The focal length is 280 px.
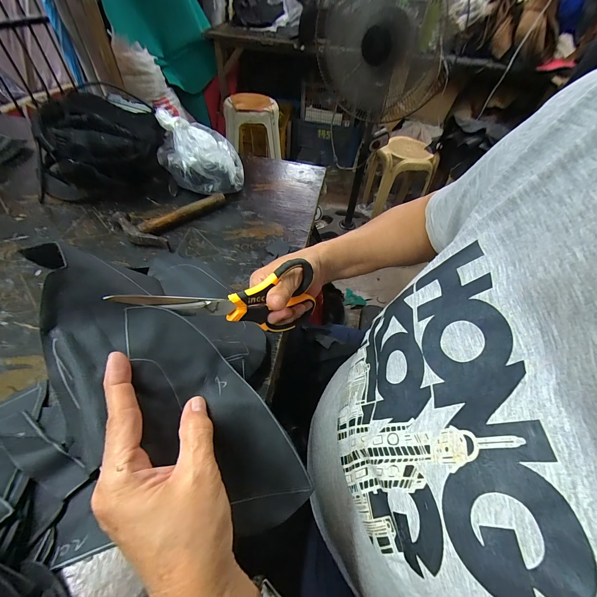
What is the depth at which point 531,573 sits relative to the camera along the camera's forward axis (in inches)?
4.63

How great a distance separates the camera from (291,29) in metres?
1.535

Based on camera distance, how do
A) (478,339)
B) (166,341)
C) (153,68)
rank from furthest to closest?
(153,68)
(166,341)
(478,339)

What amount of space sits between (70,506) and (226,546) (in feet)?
0.548

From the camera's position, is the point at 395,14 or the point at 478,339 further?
the point at 395,14

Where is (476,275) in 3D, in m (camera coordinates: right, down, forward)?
(0.128, -0.016, 0.199)

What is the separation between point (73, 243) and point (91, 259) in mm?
328

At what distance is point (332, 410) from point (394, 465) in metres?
0.153

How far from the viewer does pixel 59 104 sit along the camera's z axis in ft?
1.598

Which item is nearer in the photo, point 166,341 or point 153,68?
point 166,341

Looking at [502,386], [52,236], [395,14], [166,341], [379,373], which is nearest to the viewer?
[502,386]

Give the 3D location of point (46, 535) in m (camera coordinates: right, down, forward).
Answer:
(-0.196, 0.184, 0.215)

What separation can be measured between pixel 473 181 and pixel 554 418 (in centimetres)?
22.3

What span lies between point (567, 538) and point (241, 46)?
7.067ft

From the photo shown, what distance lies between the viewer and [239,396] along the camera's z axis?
0.226 metres

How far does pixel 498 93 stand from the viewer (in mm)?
1396

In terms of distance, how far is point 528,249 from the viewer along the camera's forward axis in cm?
17.3

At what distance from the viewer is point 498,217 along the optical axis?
19.7 cm

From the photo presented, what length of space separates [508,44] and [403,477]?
1.921 metres

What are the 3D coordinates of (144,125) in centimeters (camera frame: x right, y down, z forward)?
(-29.9, -33.8, 54.1)

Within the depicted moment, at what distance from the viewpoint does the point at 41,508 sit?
0.224 m

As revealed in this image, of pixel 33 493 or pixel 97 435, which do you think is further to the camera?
pixel 33 493

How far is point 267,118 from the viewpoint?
142.6 cm
